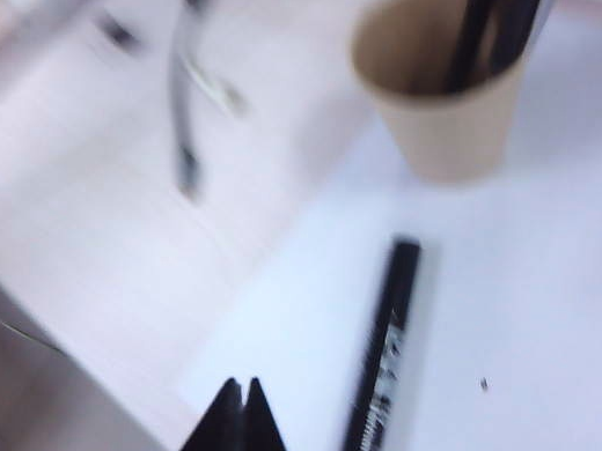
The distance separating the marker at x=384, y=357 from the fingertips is 7 in.
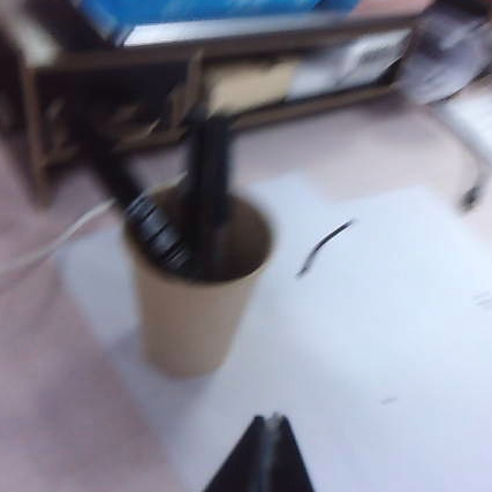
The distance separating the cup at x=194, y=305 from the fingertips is 6 in.
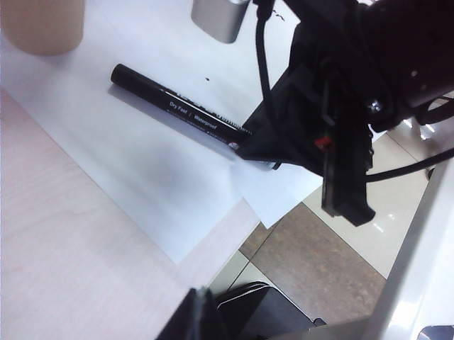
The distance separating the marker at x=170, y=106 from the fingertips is 7 in.
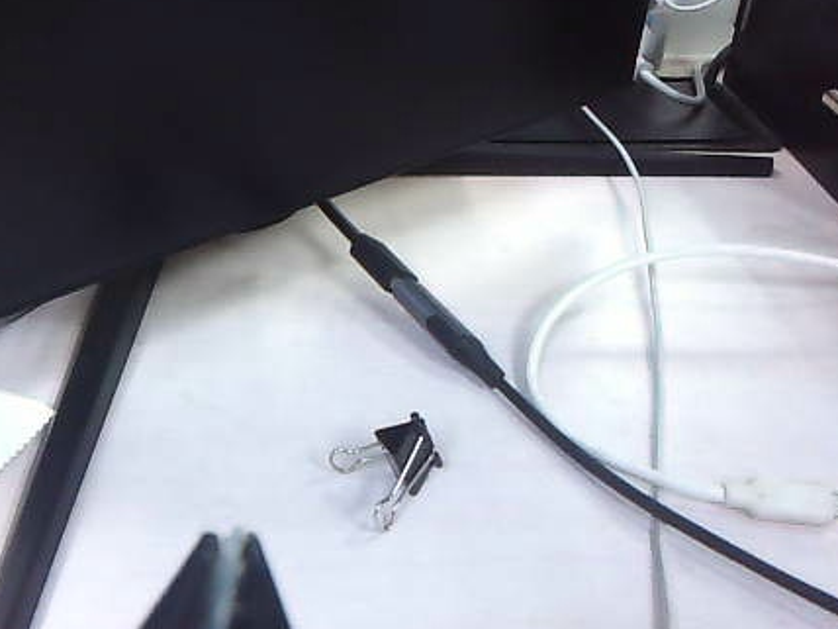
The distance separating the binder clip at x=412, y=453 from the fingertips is 8 in.
